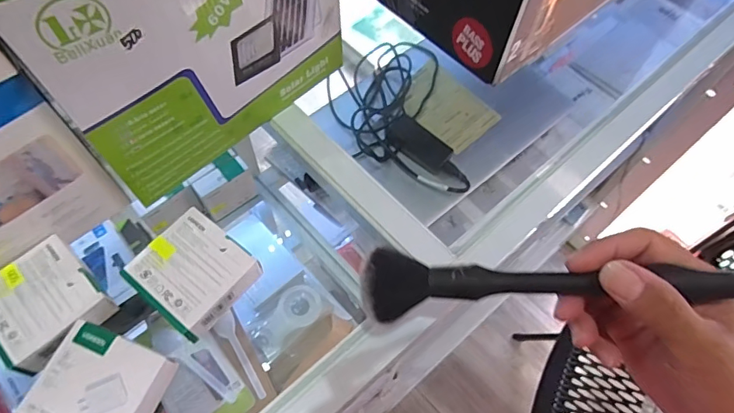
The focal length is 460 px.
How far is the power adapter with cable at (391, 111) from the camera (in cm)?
68.0
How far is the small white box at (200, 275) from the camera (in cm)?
36.3
